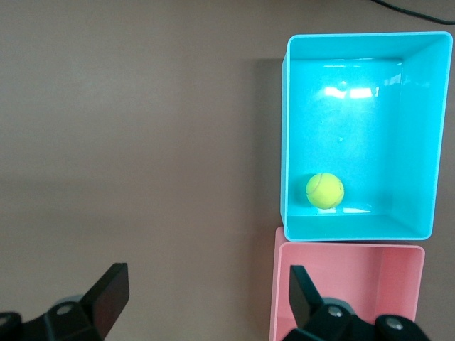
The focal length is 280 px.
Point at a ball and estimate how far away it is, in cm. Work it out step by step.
Location: (324, 187)
Edges: (306, 191), (343, 191)
Apparent size = 343 - 306 = 37 px
Actual size: about 6.5 cm
Depth = focal length * actual size / apparent size = 280 * 6.5 / 37 = 49.2 cm
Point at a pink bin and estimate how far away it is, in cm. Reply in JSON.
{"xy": [377, 277], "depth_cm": 56.2}
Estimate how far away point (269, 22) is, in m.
0.496
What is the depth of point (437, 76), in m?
0.426
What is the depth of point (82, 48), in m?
0.508
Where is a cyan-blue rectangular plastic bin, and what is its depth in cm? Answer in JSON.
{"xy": [364, 95], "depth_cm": 51.4}
